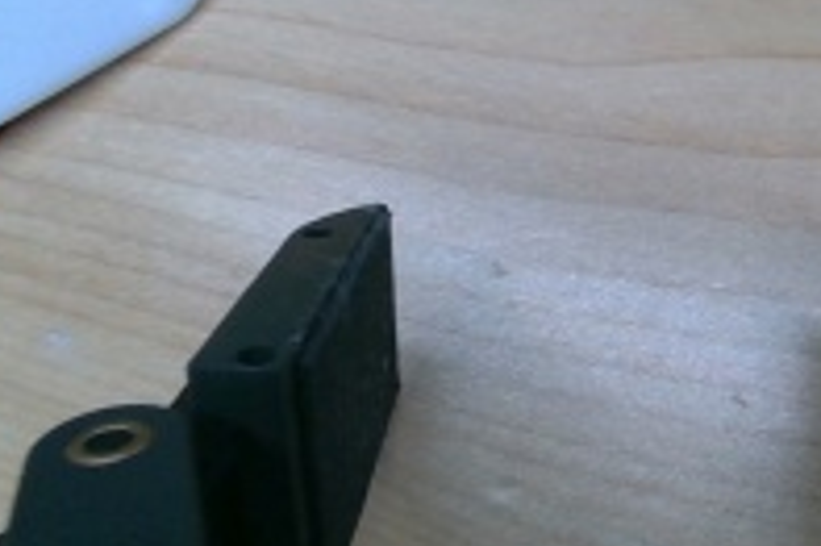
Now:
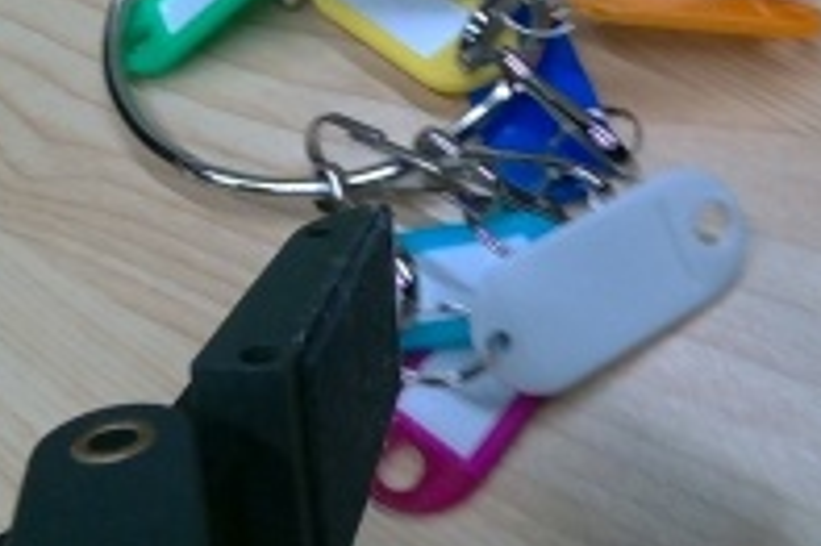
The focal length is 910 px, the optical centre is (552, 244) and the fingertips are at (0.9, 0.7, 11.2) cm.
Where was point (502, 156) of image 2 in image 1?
out of view
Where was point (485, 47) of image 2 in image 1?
out of view
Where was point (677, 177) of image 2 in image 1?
out of view
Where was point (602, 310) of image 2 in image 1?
[30, 39]
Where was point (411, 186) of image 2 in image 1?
out of view
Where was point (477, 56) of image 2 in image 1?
out of view
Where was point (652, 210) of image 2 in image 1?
out of view
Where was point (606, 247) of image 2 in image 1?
out of view
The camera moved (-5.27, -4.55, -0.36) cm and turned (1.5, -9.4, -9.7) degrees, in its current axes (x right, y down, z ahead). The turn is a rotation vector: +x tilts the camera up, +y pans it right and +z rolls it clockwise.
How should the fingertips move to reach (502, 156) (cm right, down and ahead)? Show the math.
Same point in image 1: out of view, so can't triangulate
Depth by eye ~ 15.5 cm
Right of the camera = (x - centre x) * depth / focal length = (502 - 552) * 15.5 / 910 = -0.9 cm
Down from the camera = (y - centre y) * depth / focal length = (156 - 244) * 15.5 / 910 = -1.5 cm
Offset = (right, down, depth) - fingertips = (-0.9, -1.5, 15.5) - (0.9, 0.7, 11.2) = (-1.8, -2.2, 4.3) cm
Would the fingertips close on that exact spot? no
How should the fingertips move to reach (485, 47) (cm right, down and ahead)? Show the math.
Same point in image 1: out of view, so can't triangulate
Depth by eye ~ 16.7 cm
Right of the camera = (x - centre x) * depth / focal length = (485 - 552) * 16.7 / 910 = -1.2 cm
Down from the camera = (y - centre y) * depth / focal length = (47 - 244) * 16.7 / 910 = -3.6 cm
Offset = (right, down, depth) - fingertips = (-1.2, -3.6, 16.7) - (0.9, 0.7, 11.2) = (-2.1, -4.3, 5.5) cm
Would the fingertips close on that exact spot? no
